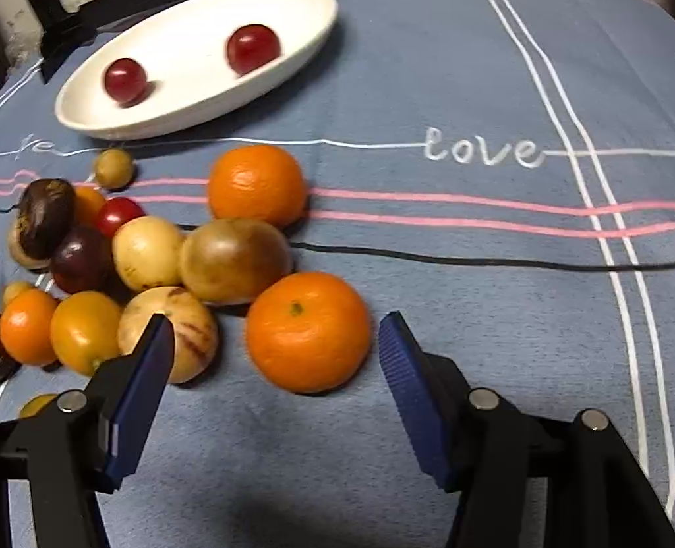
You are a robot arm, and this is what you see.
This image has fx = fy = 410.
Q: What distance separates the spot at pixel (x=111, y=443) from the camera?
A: The camera is 6.6 centimeters from the spot at pixel (x=111, y=443).
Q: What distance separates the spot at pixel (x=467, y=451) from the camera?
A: The camera is 7.3 centimeters from the spot at pixel (x=467, y=451).
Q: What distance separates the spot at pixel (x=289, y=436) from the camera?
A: The camera is 13.9 centimeters from the spot at pixel (x=289, y=436).
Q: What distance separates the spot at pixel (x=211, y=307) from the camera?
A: The camera is 17.4 centimeters from the spot at pixel (x=211, y=307).
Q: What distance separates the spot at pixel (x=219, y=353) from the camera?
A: The camera is 16.1 centimeters from the spot at pixel (x=219, y=353).
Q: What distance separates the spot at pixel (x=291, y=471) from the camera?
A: The camera is 13.1 centimeters from the spot at pixel (x=291, y=471).
